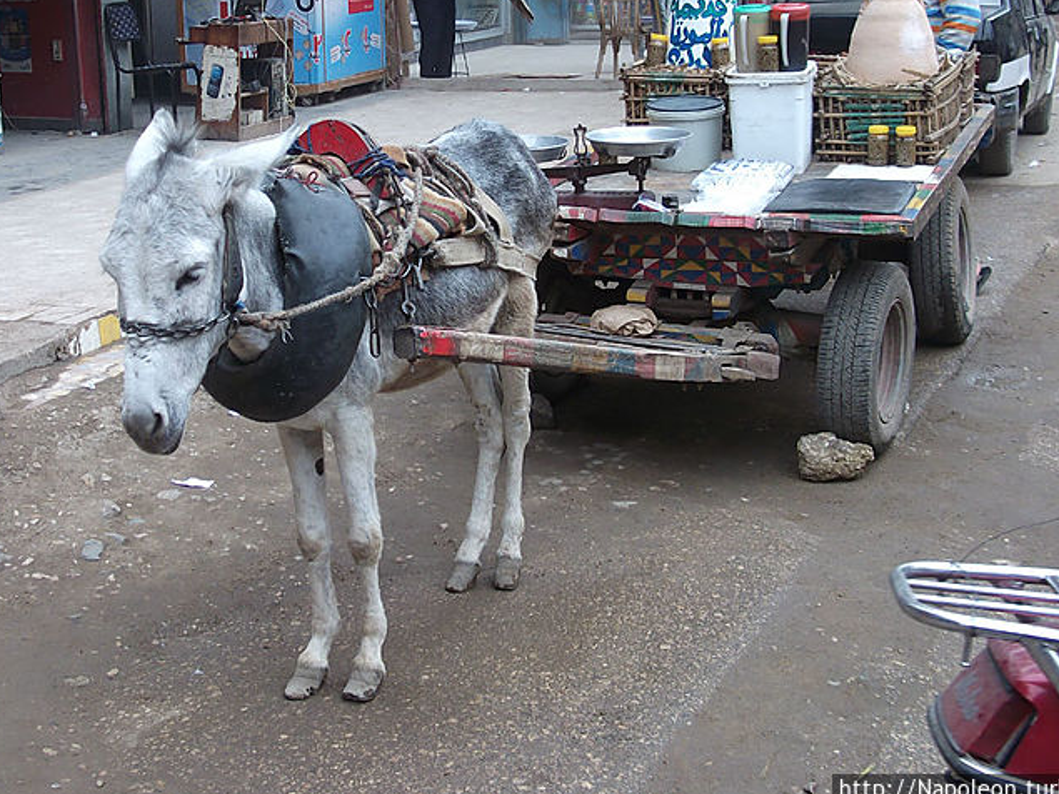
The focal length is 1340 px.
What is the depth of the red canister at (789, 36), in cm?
579.3
